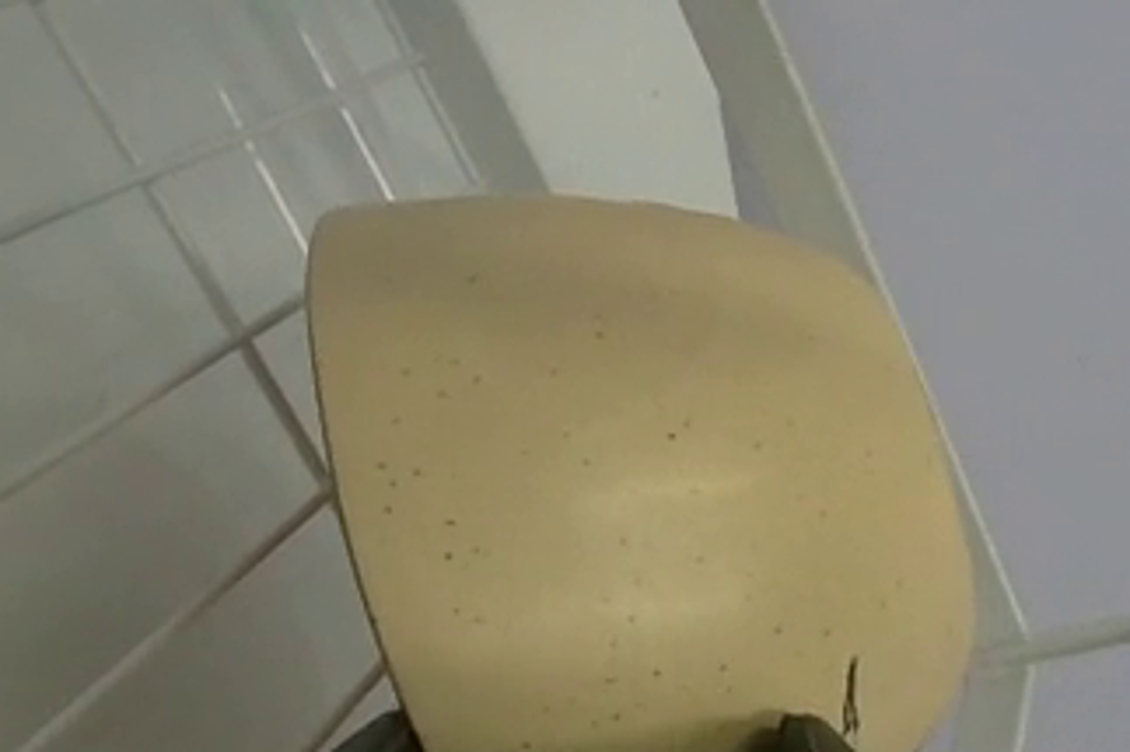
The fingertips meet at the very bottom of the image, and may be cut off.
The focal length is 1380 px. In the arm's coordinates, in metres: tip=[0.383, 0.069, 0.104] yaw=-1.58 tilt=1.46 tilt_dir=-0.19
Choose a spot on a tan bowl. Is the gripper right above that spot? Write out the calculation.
Tan bowl: at (638, 456)
Going straight down, the gripper lands at: (598, 743)
Error right in the picture ≈ -0.015 m (measured parallel to the ground, though from here the point appears right of the landing spot)
Error up in the picture ≈ 0.023 m
Picture right, in the arm's axes = (cos(yaw), sin(yaw)) = (cos(-1.58), sin(-1.58)) = (-0.009, -1.000)
Picture up, in the arm's axes = (-sin(yaw), cos(yaw)) = (1.000, -0.009)
Move = error right · picture right + error up · picture up = -0.015 · (-0.009, -1.000) + 0.023 · (1.000, -0.009) = (0.023, 0.015) m
Target = tip + move = (0.383, 0.069) + (0.023, 0.015) = (0.406, 0.084) m
Length of the move = √(0.023² + 0.015²) = 0.027 m
Lined up (within 0.02 m)? 0.027 ≥ 0.02, so no
